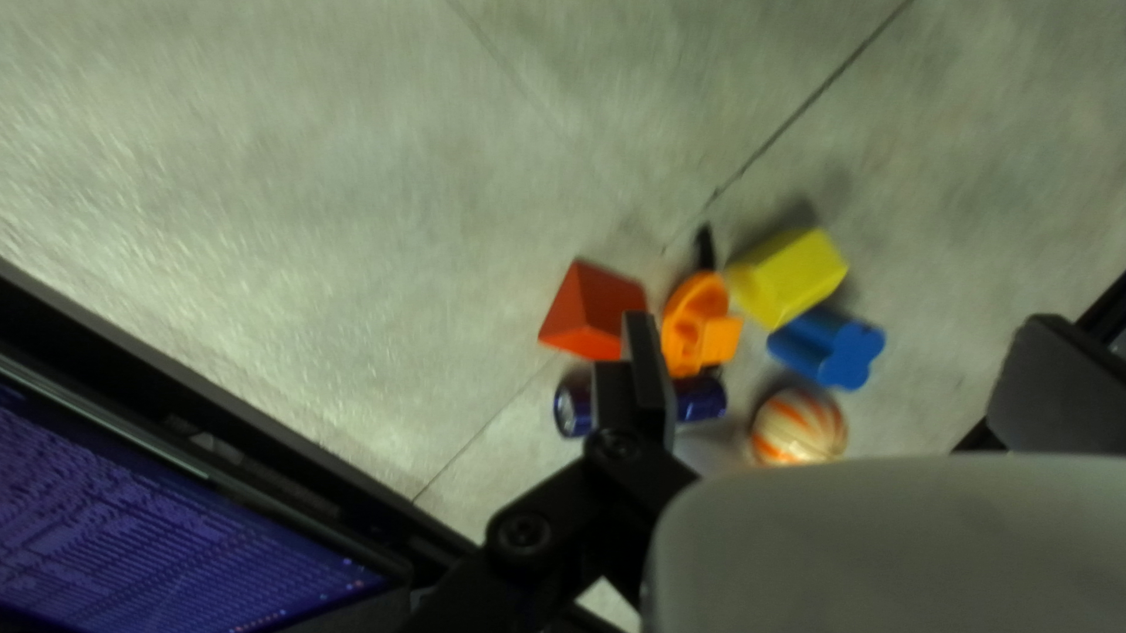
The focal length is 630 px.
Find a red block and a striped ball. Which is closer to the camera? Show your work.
Red block: at (586, 306), depth ~ 26.6 cm
Striped ball: at (799, 427), depth ~ 33.1 cm
Comparison: 26.6 < 33.1
Closer to the camera: red block
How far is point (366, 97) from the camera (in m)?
0.230
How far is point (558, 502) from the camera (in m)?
0.103
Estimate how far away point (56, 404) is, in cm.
20.9
